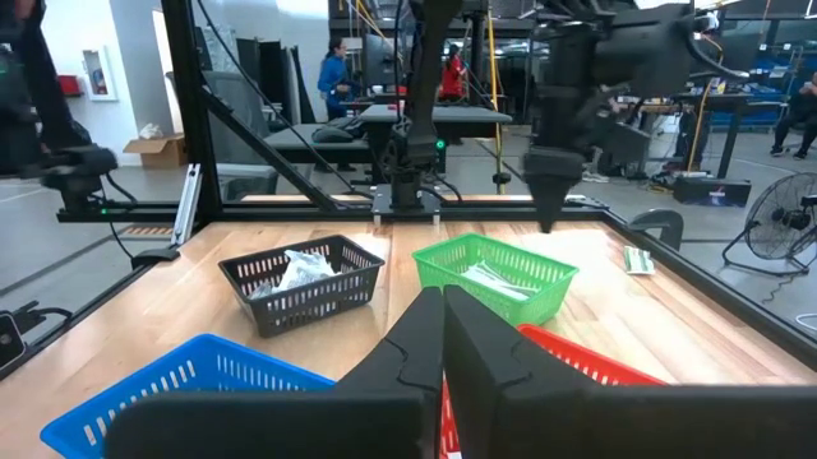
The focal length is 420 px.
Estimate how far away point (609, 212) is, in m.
0.785
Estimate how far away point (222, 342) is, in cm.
31.7
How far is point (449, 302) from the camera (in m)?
0.092
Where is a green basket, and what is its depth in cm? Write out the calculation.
Pixel: (531, 272)
Opposite edges: (417, 252), (560, 302)
Size in the image = √((560 - 417)² + (302 - 252)²) = 151 px
Physical size ≈ 16.7 cm
Distance = focal length · physical size / size in the image = 420 · 16.7 / 151 = 46.5 cm
